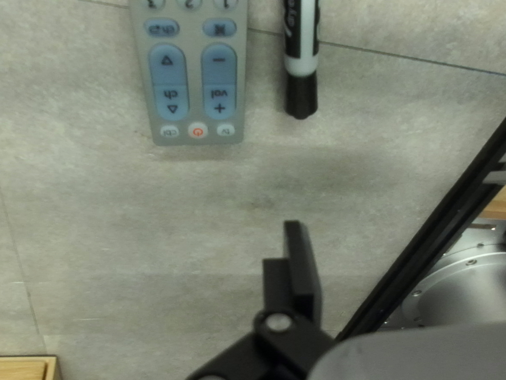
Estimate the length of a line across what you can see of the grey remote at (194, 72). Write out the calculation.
Physical span: about 4.6 cm
Endpoints: (141, 72), (245, 72)
Span in the image = 245 - 141 = 104 px
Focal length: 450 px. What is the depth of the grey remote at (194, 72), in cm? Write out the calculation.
Depth = focal length * physical span / span in the image = 450 * 4.6 / 104 = 19.9 cm
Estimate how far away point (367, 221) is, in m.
0.336
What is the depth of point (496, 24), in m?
0.225
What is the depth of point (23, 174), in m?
0.261
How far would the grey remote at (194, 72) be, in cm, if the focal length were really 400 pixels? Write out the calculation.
Depth = focal length * physical span / span in the image = 400 * 4.6 / 104 = 17.7 cm
